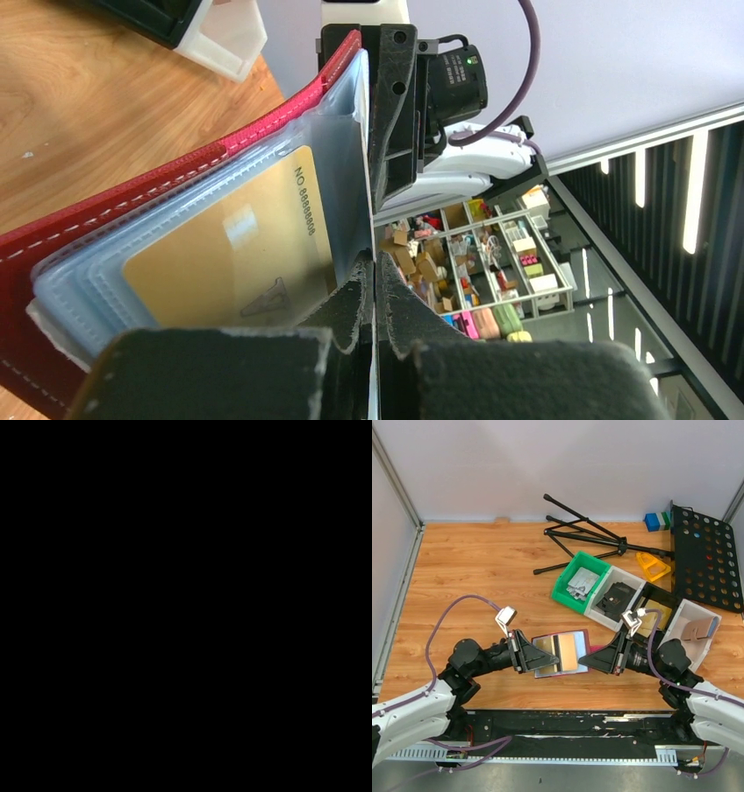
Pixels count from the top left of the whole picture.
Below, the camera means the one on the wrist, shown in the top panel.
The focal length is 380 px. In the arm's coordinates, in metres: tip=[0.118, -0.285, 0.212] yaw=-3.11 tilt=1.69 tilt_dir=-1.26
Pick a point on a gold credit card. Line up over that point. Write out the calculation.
Gold credit card: pixel (237, 254)
Where the gripper would land: (3, 374)
Offset right in the image ~ -0.042 m (measured in the arm's xy plane; from this camera angle, the point appears right of the landing spot)
Offset up in the image ~ -0.035 m (measured in the arm's xy plane; from this camera angle, the point appears above the landing spot)
Image right, in the arm's axes = (cos(yaw), sin(yaw)) = (cos(-3.11), sin(-3.11)) = (-1.000, -0.032)
Image up, in the arm's axes = (-sin(yaw), cos(yaw)) = (0.032, -1.000)
Move = offset right * image right + offset up * image up = -0.042 * (-1.000, -0.032) + (-0.035) * (0.032, -1.000) = (0.041, 0.036) m
Target = tip + move = (0.118, -0.285) + (0.041, 0.036) = (0.159, -0.249) m
Distance to move = sqrt(0.041**2 + 0.036**2) = 0.055 m
Lined up already (within 0.02 m)? 0.055 >= 0.02, so no
